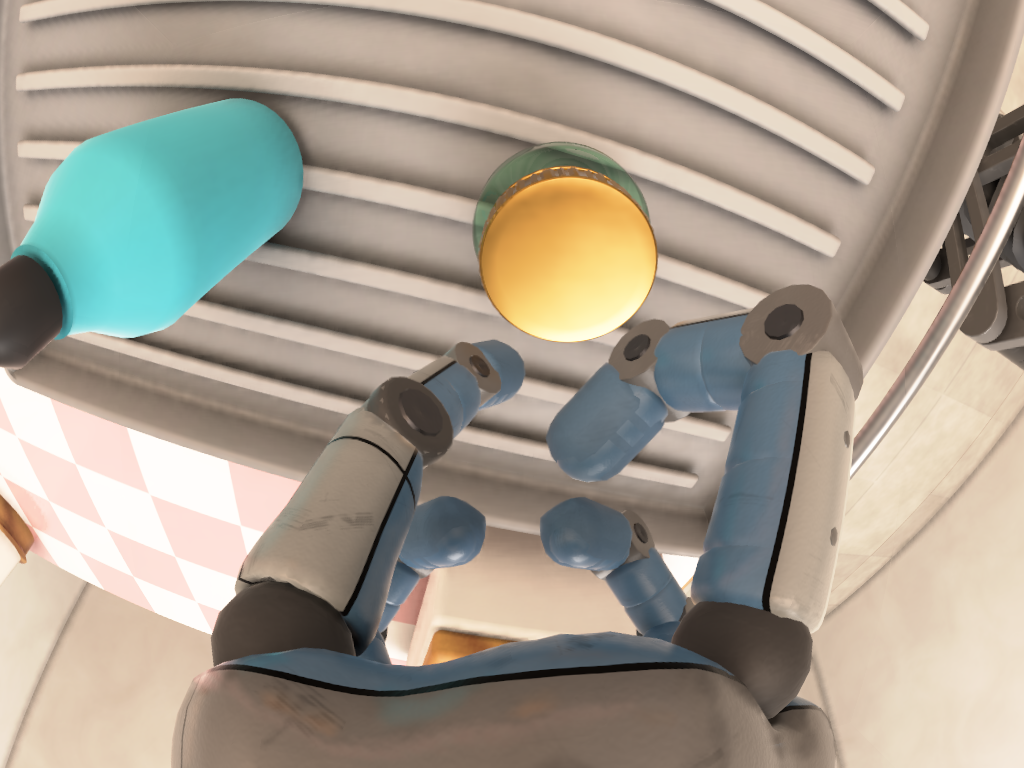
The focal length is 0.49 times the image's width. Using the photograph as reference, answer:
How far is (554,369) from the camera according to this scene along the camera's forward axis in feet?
0.920

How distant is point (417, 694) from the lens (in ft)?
0.107

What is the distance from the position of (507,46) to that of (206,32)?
0.149 meters

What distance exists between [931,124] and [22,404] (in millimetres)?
739

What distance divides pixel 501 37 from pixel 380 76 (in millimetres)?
56

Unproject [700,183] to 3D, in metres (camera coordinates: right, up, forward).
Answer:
(0.086, 0.091, 0.204)

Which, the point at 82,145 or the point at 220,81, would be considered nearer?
the point at 82,145

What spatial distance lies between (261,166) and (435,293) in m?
0.105

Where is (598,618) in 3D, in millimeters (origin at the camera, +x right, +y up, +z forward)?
(60, -162, 318)

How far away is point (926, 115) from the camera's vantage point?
17.5cm

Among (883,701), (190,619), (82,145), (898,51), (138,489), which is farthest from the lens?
(883,701)

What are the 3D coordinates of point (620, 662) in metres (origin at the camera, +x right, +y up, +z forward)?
(0.008, -0.019, 0.031)

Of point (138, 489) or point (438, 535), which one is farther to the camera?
point (138, 489)

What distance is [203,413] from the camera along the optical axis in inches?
11.67

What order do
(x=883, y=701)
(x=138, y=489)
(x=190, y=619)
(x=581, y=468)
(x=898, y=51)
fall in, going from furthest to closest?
(x=883, y=701)
(x=190, y=619)
(x=138, y=489)
(x=898, y=51)
(x=581, y=468)

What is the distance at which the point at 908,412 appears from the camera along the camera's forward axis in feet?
4.040

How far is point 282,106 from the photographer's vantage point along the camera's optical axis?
19.5 cm

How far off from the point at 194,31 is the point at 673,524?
0.421m

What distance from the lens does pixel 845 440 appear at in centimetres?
5.0

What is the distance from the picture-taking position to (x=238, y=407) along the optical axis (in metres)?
0.305

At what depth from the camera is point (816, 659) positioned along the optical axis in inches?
76.82

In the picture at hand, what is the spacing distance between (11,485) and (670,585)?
2.503 ft

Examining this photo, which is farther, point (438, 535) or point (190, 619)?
point (190, 619)
